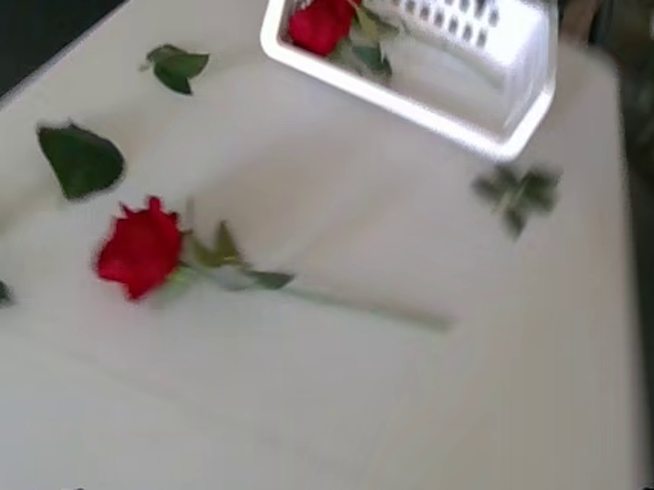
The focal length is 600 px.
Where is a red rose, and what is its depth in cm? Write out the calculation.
Pixel: (144, 250)
Opposite edges: (122, 285), (163, 212)
Apparent size = sqrt((163 - 122)**2 + (285 - 212)**2) = 84 px
Real size ~ 6.8 cm
Distance = focal length * real size / apparent size = 600 * 6.8 / 84 = 48.6 cm
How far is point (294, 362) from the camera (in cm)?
53.1
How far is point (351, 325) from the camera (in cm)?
57.4
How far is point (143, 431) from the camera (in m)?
0.456
